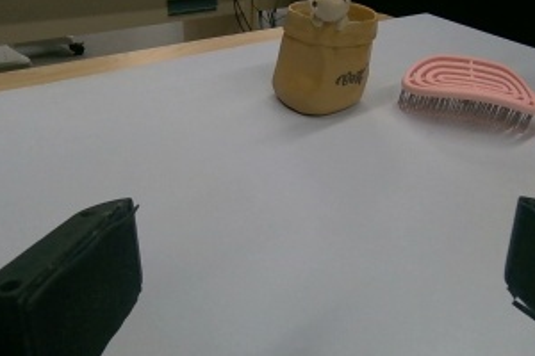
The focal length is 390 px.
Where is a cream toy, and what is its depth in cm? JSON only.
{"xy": [330, 0], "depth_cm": 27.0}
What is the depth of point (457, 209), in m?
0.250
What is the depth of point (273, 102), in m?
0.349
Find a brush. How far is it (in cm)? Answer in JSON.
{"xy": [466, 89], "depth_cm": 32.9}
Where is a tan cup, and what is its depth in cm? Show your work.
Position in the image: (325, 52)
Edges: (313, 115), (330, 24)
Apparent size = √((330 − 313)² + (115 − 24)²) = 93 px
True size ≈ 7.2 cm
Depth = focal length × true size ÷ apparent size = 390 × 7.2 ÷ 93 = 30.2 cm
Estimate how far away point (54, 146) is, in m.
0.268
